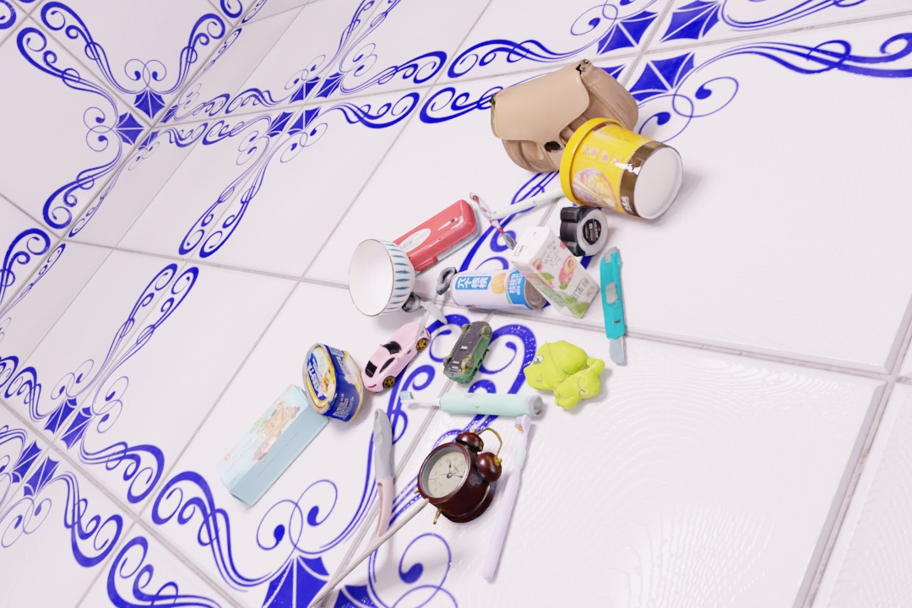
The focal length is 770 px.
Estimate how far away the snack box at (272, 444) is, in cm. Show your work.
Edge pixels: (309, 400), (228, 491)
True span ≈ 18.0 cm
Apparent span = √((309 − 228)² + (491 − 400)²) = 122 px
Distance from the camera = focal length × true span ÷ apparent span = 770 × 18.0 ÷ 122 = 113.6 cm
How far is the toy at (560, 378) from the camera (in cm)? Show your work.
Edge pixels: (534, 356), (598, 392)
True span ≈ 8.6 cm
Apparent span = √((598 − 534)² + (392 − 356)²) = 73 px
Distance from the camera = focal length × true span ÷ apparent span = 770 × 8.6 ÷ 73 = 90.7 cm
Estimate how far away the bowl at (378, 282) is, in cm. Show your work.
Edge pixels: (373, 238), (373, 316)
True span ≈ 11.7 cm
Apparent span = 316 − 238 = 78 px
Distance from the camera = focal length × true span ÷ apparent span = 770 × 11.7 ÷ 78 = 115.5 cm
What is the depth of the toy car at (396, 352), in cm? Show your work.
Edge pixels: (421, 324), (365, 388)
True span ≈ 12.2 cm
Apparent span = √((421 − 365)² + (388 − 324)²) = 85 px
Distance from the camera = focal length × true span ÷ apparent span = 770 × 12.2 ÷ 85 = 110.5 cm
